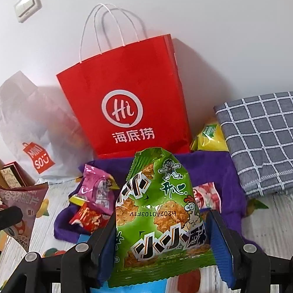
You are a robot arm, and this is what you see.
point (131, 271) camera depth - 8 cm
the green snack packet seen at (159, 216)/the folded grey checked cloth seen at (288, 141) farther from lens - the folded grey checked cloth
closest to lens, the yellow packet seen at (209, 137) or point (260, 233) - point (260, 233)
range to the red paper bag seen at (127, 105) - 34 cm
